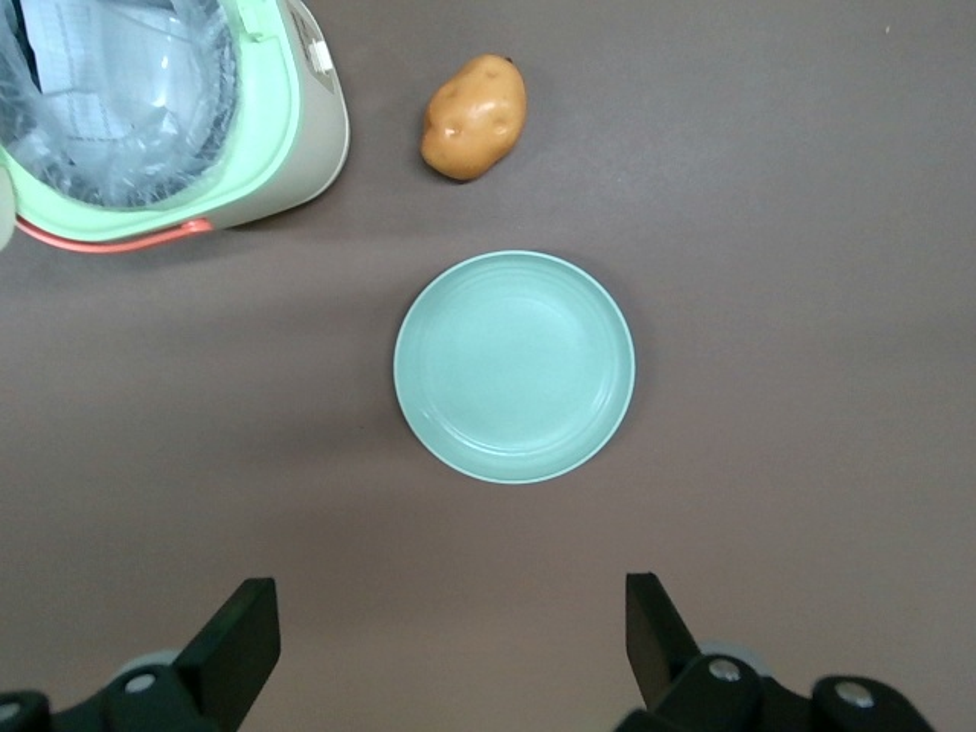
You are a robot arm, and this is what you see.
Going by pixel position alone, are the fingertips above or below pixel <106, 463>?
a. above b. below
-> b
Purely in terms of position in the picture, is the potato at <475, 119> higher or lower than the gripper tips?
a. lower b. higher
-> b
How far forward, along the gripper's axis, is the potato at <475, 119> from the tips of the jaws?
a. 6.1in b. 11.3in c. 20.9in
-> b
